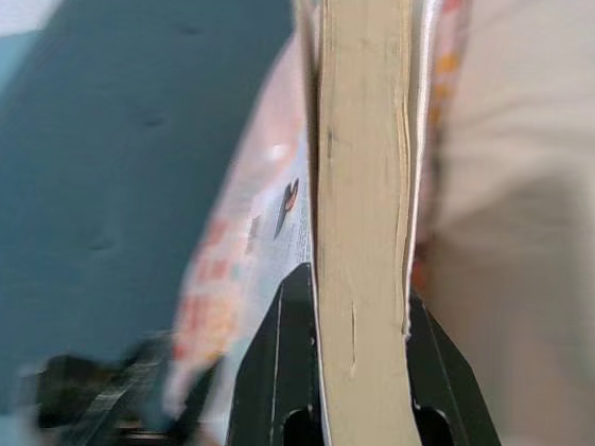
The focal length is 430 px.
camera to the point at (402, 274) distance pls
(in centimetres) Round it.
7cm.
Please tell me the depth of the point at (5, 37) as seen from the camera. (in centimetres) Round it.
83cm.
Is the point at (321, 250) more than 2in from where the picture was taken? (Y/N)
Y.
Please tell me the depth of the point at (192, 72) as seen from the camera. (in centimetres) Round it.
83cm.
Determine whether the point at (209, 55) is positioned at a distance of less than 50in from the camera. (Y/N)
Y.
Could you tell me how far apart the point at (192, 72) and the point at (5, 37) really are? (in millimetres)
362mm.
